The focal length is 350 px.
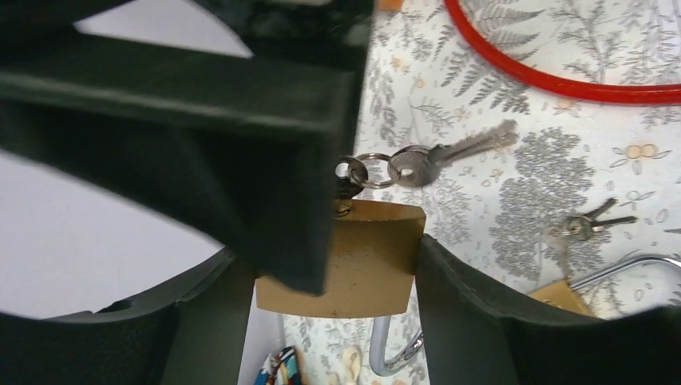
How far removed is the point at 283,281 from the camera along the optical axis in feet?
0.34

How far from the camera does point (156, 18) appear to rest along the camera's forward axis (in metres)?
0.51

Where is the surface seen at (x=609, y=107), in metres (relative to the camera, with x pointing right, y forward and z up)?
(0.199, 0.254, 0.066)

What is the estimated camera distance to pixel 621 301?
10.08 inches

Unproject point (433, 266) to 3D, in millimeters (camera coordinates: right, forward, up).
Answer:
(30, 113, -23)

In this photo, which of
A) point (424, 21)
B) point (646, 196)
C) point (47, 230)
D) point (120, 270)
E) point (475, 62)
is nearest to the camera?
point (646, 196)

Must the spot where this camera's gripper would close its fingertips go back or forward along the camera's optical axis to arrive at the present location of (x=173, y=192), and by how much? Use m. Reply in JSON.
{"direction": "back", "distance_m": 0.072}

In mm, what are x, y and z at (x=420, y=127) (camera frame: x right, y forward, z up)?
(84, 369, 74)

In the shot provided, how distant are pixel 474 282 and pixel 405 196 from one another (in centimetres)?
30.1

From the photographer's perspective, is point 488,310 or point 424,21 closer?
point 488,310

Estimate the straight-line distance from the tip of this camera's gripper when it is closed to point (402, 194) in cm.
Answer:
25.3

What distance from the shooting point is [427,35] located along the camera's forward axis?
356 millimetres

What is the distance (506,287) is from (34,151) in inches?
4.37

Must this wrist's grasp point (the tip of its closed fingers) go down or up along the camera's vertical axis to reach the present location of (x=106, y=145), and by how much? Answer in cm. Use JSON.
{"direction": "up", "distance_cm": 2.9}

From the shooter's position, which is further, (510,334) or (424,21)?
(424,21)

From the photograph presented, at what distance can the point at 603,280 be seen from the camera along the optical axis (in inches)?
10.34

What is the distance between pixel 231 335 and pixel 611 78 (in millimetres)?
304

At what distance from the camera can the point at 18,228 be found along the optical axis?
38.7 cm

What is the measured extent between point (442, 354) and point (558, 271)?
236mm

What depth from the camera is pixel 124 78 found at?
0.06 m

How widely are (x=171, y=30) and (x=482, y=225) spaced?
526 mm

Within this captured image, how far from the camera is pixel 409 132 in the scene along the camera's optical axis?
379 millimetres

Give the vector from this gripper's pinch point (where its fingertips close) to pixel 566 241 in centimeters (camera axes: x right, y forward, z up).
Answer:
(18.4, 12.9, -1.8)

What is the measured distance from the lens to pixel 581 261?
0.893ft

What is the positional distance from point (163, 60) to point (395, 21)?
37.5cm

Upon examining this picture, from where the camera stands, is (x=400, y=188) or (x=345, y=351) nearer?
(x=400, y=188)

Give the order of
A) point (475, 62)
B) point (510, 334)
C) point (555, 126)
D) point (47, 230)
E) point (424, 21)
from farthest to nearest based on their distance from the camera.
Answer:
1. point (47, 230)
2. point (424, 21)
3. point (475, 62)
4. point (555, 126)
5. point (510, 334)
